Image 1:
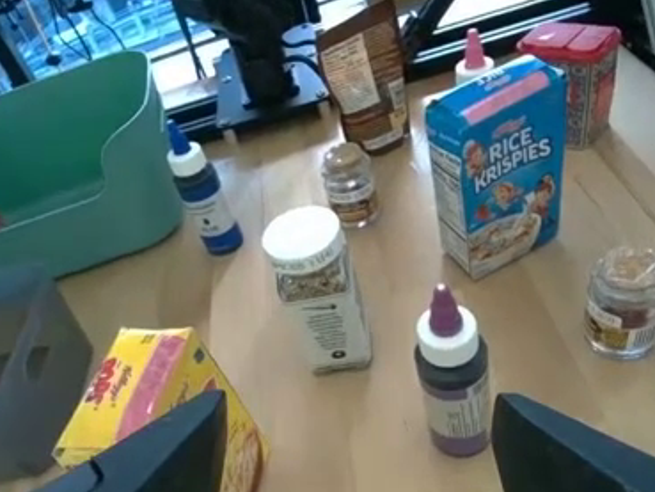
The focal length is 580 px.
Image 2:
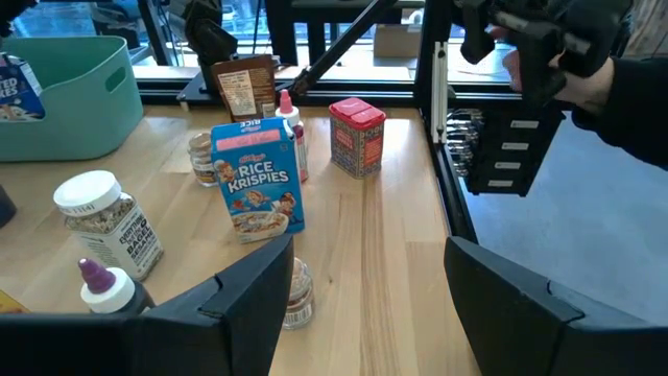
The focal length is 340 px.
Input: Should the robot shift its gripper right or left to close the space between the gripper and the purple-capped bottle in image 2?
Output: left
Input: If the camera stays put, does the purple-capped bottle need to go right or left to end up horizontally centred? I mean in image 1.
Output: left
